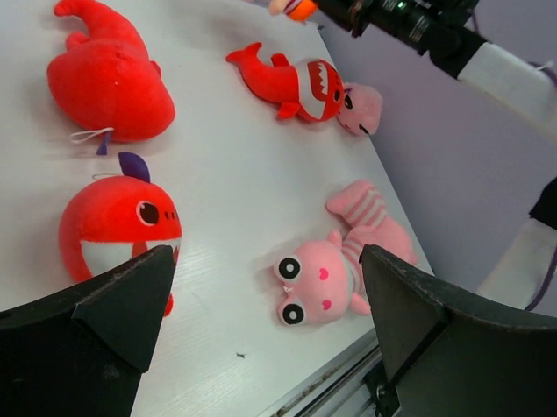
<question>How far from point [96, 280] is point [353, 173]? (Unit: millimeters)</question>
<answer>663 mm.</answer>
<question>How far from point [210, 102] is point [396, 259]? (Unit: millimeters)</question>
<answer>491 mm.</answer>
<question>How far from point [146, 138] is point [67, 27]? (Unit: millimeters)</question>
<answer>191 mm.</answer>
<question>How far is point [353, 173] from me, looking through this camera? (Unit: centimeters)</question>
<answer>72.3 cm.</answer>
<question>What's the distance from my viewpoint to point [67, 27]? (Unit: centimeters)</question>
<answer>44.4 cm.</answer>
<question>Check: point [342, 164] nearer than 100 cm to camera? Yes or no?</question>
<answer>Yes.</answer>
